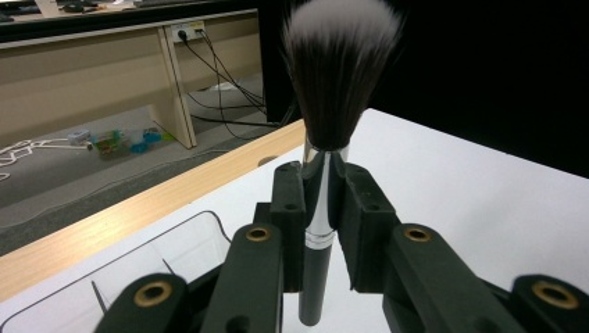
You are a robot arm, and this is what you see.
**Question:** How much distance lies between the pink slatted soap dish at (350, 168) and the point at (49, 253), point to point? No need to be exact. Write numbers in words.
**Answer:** Not visible.

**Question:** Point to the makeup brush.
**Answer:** (324, 139)

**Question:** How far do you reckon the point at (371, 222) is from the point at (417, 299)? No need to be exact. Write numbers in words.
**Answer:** Two centimetres.

